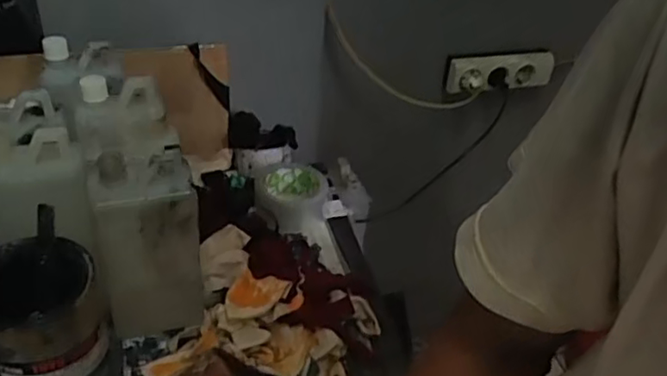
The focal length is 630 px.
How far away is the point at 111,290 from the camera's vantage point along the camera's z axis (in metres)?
0.612

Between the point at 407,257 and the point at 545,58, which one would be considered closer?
the point at 545,58

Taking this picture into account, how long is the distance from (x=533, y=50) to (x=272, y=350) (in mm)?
696

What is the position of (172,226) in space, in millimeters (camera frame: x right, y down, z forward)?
(-152, 36, 595)

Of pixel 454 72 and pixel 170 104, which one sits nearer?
pixel 170 104

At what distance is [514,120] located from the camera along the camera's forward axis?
47.87 inches

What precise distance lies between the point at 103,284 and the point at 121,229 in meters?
0.064

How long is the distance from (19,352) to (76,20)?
0.578 m

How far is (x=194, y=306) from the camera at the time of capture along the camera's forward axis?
742mm

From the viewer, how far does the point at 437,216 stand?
4.048ft

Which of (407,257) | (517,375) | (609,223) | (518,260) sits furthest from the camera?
(407,257)

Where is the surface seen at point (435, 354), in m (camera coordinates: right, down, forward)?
(0.069, 0.113, 0.425)

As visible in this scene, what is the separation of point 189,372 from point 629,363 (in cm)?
41.4

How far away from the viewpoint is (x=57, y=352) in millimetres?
542

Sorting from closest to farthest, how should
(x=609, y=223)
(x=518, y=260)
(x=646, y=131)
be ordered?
(x=646, y=131), (x=609, y=223), (x=518, y=260)

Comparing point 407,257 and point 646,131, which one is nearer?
point 646,131

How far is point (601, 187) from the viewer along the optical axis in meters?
0.301

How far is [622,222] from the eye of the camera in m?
0.301

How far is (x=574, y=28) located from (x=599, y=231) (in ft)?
2.727

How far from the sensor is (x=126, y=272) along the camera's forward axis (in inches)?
23.76

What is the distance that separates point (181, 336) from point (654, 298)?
0.500 m

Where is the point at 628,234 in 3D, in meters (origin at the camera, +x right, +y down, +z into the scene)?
(0.142, 0.022, 0.301)

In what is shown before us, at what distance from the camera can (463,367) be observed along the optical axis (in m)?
0.414
